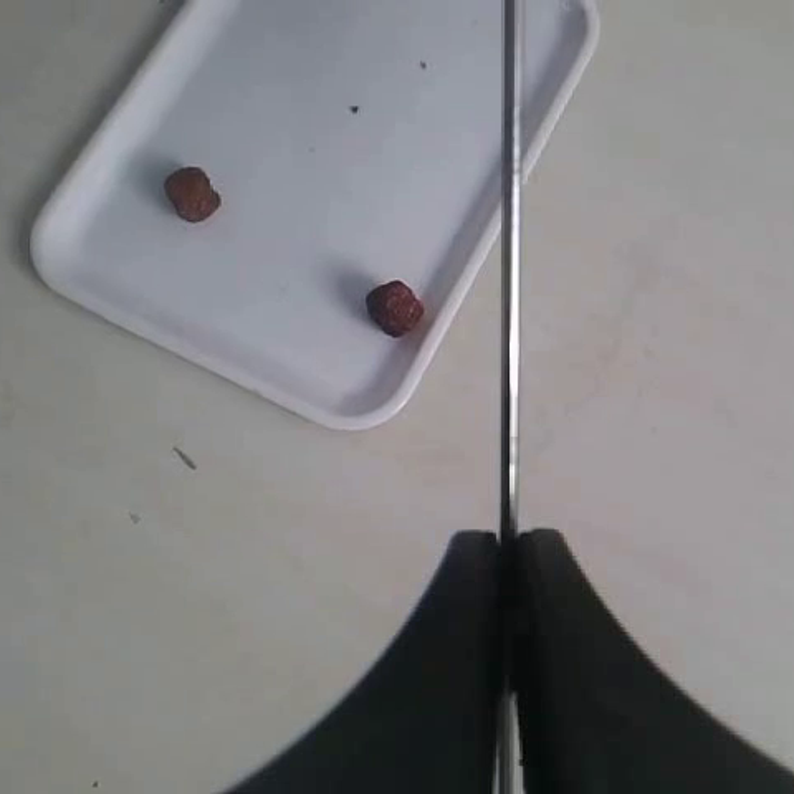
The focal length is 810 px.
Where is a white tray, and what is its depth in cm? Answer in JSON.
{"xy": [344, 202], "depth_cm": 40.3}
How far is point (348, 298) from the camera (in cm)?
39.0
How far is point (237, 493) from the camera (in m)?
0.369
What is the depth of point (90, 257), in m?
0.391
